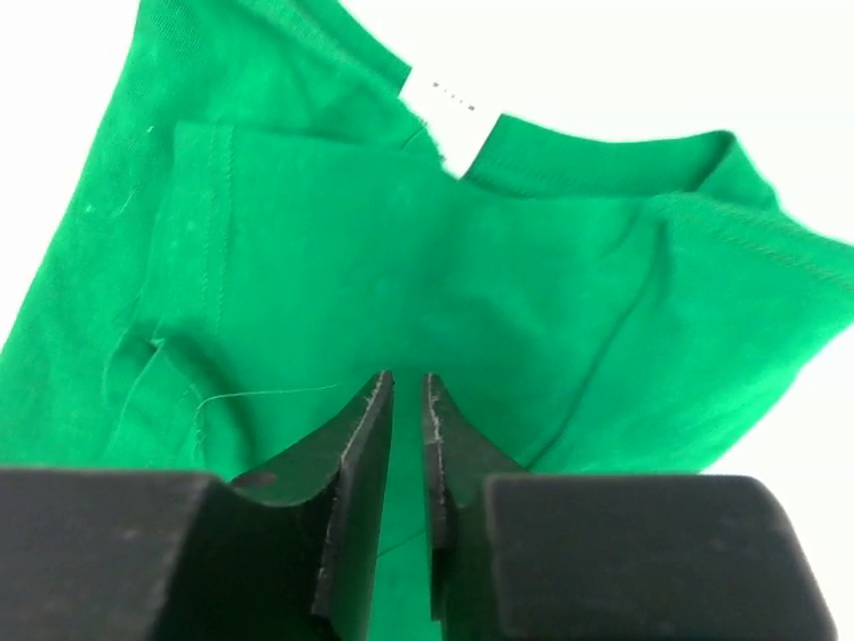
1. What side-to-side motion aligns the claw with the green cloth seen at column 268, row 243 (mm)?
48 millimeters left
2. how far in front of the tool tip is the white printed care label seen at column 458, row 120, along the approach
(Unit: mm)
85 millimeters
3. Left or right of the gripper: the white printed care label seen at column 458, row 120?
Right
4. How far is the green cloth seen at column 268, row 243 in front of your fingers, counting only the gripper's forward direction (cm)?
5.3 centimeters
